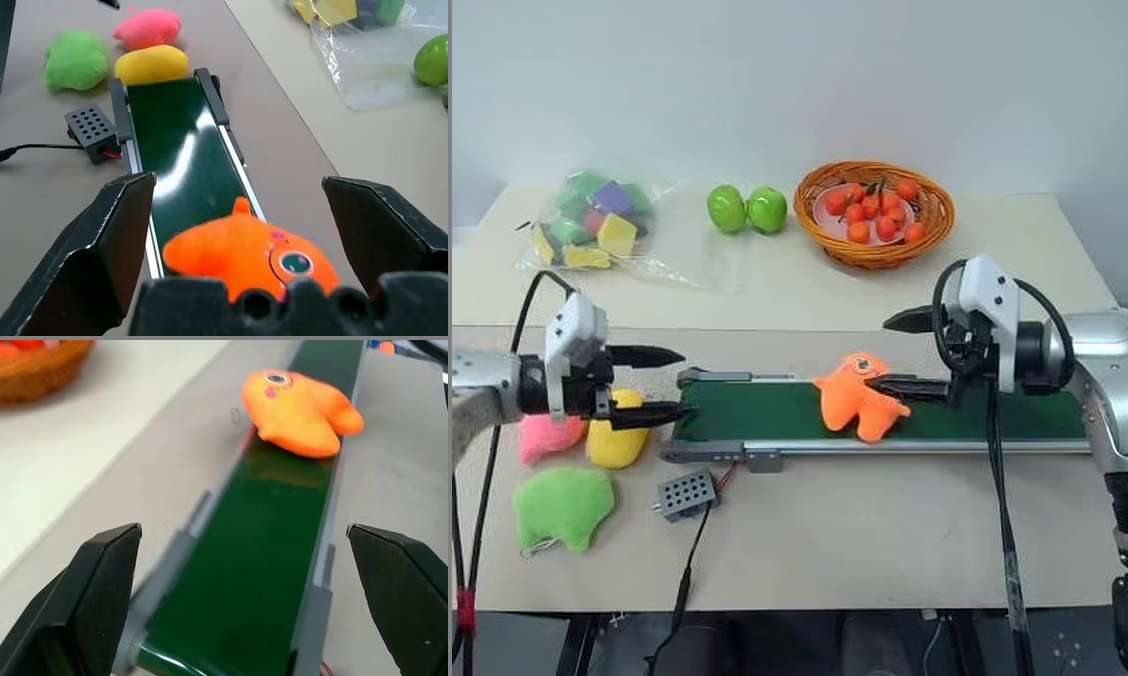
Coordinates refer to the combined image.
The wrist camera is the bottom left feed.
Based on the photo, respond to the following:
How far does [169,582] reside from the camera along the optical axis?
17.8cm

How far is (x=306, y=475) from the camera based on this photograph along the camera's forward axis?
24.4 cm

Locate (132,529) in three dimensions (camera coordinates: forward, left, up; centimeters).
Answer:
(9.6, 2.8, -0.7)

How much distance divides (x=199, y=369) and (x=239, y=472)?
0.299 meters

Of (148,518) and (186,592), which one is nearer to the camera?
(186,592)

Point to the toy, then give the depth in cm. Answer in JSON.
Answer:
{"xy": [302, 411], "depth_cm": 25.9}

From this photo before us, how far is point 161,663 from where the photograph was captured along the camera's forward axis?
15.5 centimetres

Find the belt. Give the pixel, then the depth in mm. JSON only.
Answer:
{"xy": [257, 562], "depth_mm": 192}

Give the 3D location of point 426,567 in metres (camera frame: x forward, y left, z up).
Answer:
(0.071, -0.046, -0.014)

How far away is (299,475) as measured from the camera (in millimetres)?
243

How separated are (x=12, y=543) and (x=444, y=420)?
0.548 m

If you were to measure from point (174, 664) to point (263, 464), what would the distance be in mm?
156

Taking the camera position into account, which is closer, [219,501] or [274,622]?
[274,622]

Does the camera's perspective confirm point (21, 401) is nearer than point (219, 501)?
No

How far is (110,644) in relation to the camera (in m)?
0.074

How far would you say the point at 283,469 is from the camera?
24.5 centimetres

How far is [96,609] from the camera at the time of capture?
67 millimetres

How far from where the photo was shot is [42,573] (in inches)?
9.87
